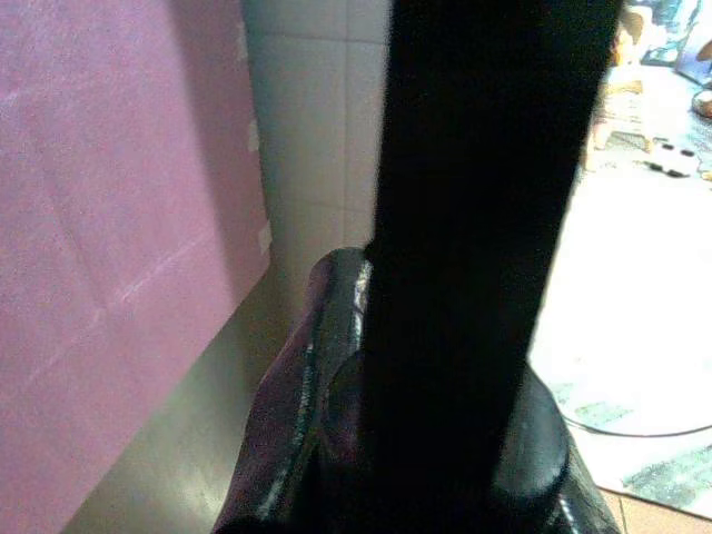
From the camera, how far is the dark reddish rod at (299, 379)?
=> About 6.6 centimetres.
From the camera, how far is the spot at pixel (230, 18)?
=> About 42.7 centimetres.
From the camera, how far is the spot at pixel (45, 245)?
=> About 27.9 centimetres.
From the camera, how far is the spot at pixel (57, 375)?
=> About 30.3 centimetres.
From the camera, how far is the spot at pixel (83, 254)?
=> About 30.7 centimetres.
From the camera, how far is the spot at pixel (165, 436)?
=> About 44.7 centimetres.
